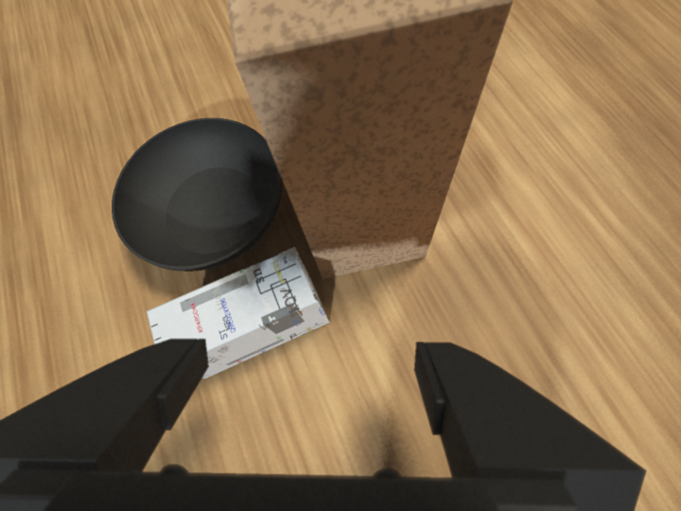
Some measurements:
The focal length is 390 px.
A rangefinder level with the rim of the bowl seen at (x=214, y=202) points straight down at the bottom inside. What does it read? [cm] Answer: 2
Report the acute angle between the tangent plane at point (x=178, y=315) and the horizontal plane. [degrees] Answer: 0
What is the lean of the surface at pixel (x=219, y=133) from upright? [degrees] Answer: 26
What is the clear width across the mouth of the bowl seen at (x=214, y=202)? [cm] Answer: 8
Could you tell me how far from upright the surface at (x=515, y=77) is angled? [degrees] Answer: 90
